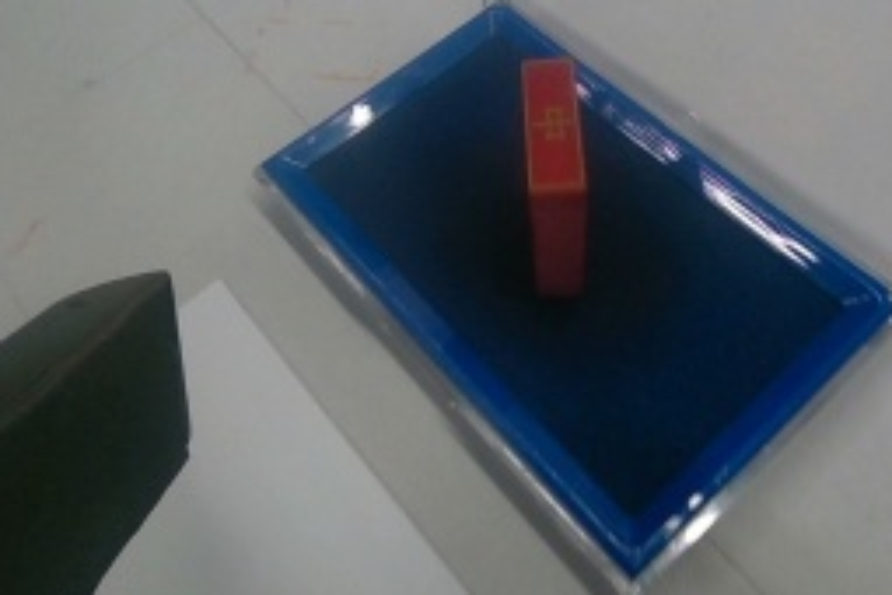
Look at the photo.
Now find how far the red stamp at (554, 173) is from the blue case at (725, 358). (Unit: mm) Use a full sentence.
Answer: Going straight from the blue case at (725, 358) to the red stamp at (554, 173) covers 57 mm.
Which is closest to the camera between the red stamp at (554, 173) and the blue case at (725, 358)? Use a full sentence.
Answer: Weighing the red stamp at (554, 173) against the blue case at (725, 358) for camera distance, the nearer is the red stamp.
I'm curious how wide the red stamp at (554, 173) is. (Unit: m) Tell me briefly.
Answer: In reality, the red stamp at (554, 173) is 0.011 m wide.
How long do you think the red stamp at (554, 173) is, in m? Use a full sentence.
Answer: Measured along its longest side, the red stamp at (554, 173) is about 0.051 m.
